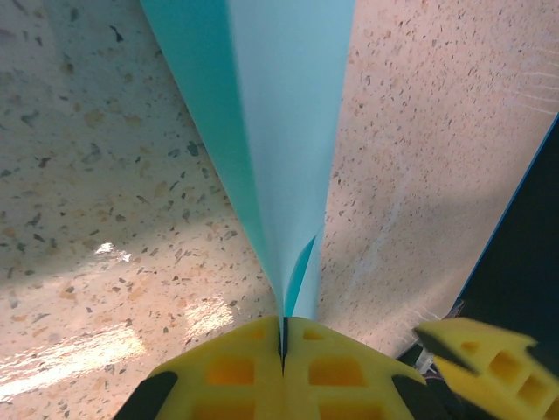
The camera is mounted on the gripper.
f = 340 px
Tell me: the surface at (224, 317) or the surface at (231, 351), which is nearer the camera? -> surface at (231, 351)
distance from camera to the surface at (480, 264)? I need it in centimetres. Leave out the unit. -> 60.1
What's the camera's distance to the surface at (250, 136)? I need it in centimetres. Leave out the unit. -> 10.7
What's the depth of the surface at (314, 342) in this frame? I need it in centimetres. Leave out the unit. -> 7.4
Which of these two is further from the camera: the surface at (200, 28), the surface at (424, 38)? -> surface at (424, 38)
